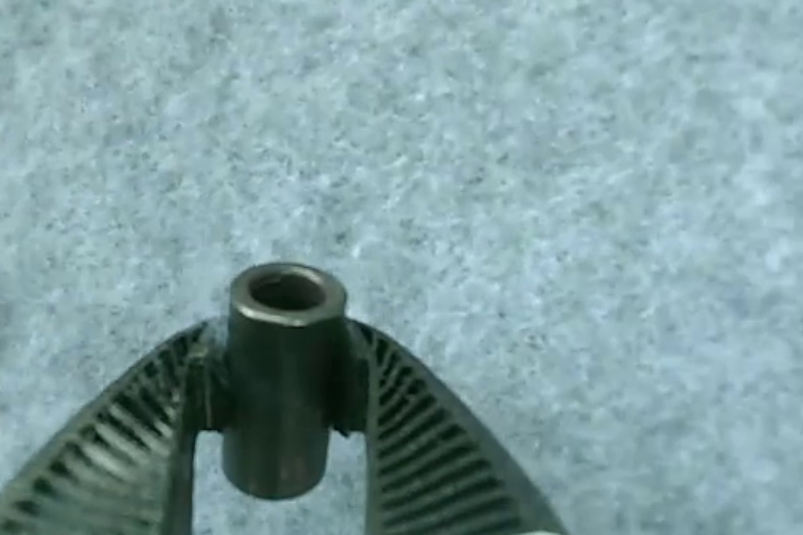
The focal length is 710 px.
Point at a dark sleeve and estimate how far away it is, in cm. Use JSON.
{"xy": [281, 377], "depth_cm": 10.8}
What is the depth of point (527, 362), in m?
0.134
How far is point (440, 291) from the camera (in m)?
0.141
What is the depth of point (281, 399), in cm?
10.9
